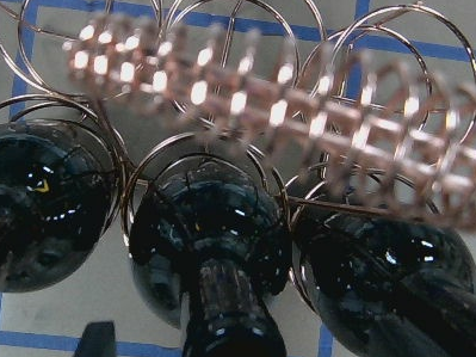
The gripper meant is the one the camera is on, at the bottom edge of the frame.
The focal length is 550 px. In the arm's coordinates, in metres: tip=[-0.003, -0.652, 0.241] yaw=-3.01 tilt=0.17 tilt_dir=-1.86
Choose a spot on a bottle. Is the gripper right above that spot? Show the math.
Bottle: at (23, 195)
Where the gripper would land: (241, 341)
Error right in the image ≈ -0.073 m
Error up in the image ≈ 0.041 m
Image right, in the arm's axes = (cos(yaw), sin(yaw)) = (cos(-3.01), sin(-3.01)) = (-0.991, -0.131)
Image up, in the arm's axes = (-sin(yaw), cos(yaw)) = (0.131, -0.991)
Move = error right * image right + error up * image up = -0.073 * (-0.991, -0.131) + 0.041 * (0.131, -0.991) = (0.078, -0.031) m
Target = tip + move = (-0.003, -0.652) + (0.078, -0.031) = (0.075, -0.683) m
Distance to move = sqrt(0.078^2 + (-0.031)^2) = 0.084 m
Lined up (within 0.02 m)? 0.084 >= 0.02, so no
